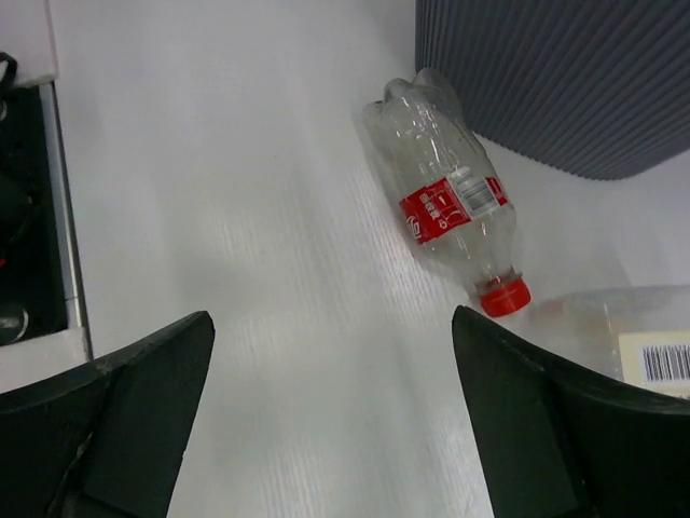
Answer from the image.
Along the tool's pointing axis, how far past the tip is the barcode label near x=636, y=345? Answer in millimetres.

The approach-axis offset between the TCP and the barcode label near x=636, y=345 is 17 mm.

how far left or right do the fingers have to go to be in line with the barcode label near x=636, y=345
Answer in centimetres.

Relative to the jaws, the side-to-side position of the barcode label near x=636, y=345 is 14.4 cm right.

